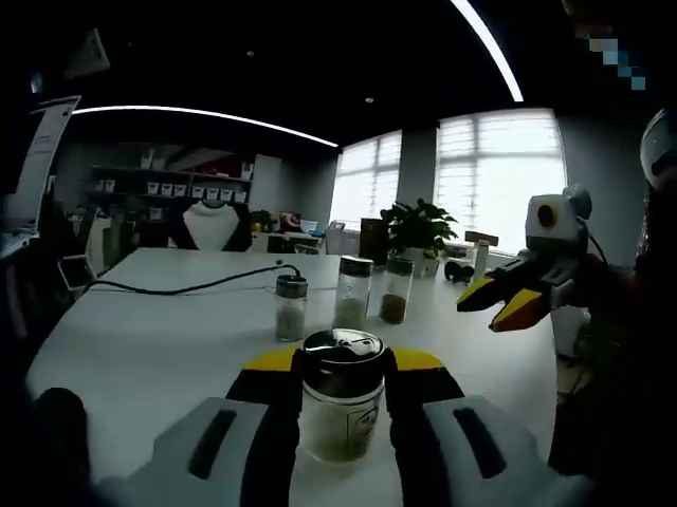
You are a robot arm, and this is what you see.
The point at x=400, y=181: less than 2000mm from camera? no
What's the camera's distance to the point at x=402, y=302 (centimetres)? 41.0cm
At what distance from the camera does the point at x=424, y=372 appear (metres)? 0.076m
